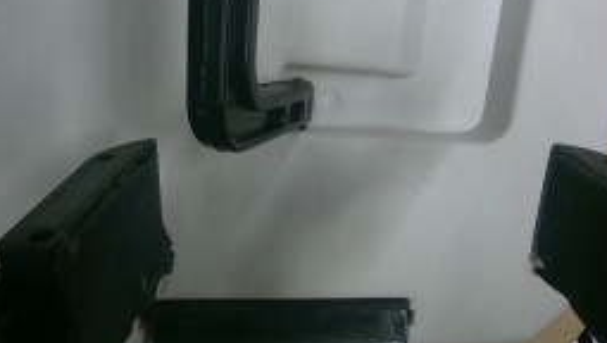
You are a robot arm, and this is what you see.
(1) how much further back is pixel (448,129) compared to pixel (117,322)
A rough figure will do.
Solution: ~6 cm.
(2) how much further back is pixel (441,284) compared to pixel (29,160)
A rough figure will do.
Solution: ~3 cm.
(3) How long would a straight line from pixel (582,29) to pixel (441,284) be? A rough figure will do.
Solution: ~8 cm.
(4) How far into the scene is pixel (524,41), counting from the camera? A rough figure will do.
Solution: ~13 cm.
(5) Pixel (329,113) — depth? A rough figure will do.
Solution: ~13 cm.
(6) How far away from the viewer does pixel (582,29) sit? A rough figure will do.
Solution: ~13 cm.
